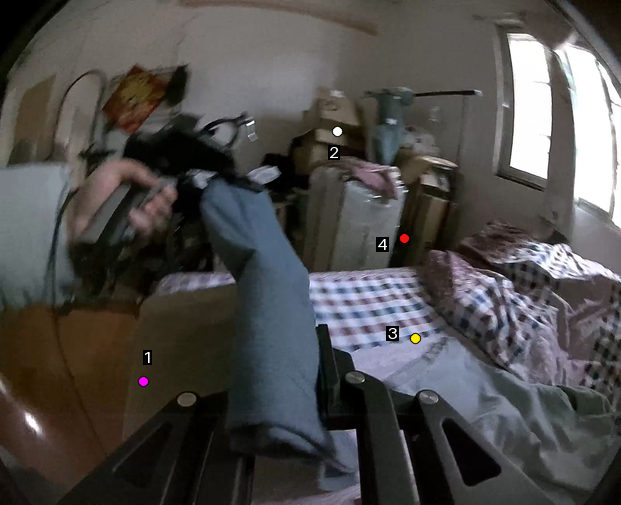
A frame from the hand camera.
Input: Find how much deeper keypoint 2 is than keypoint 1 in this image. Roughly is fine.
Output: 0.98 m
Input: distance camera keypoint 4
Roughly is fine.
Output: 1.23 m
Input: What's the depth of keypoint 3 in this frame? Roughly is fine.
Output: 0.47 m
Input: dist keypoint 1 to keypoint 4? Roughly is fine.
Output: 1.29 m
